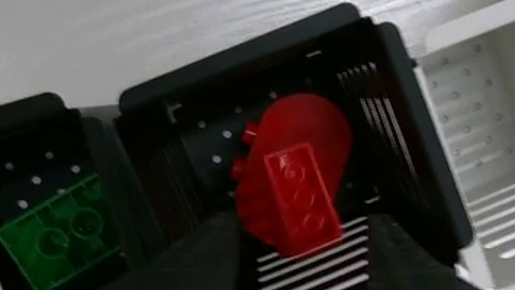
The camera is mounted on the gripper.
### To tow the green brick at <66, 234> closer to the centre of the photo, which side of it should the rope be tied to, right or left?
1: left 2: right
2

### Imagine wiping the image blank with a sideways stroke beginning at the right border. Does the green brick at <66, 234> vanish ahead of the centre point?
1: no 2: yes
1

